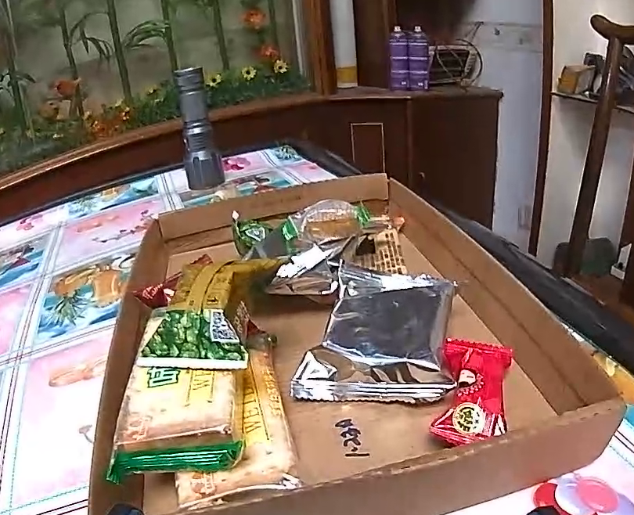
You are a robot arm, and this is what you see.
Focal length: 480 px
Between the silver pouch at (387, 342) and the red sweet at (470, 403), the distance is 0.05m.
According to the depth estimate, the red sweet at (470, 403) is 0.19m from the camera.
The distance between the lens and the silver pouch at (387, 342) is 0.22m.
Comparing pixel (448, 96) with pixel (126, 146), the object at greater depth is pixel (448, 96).
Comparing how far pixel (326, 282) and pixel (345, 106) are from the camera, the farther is pixel (345, 106).
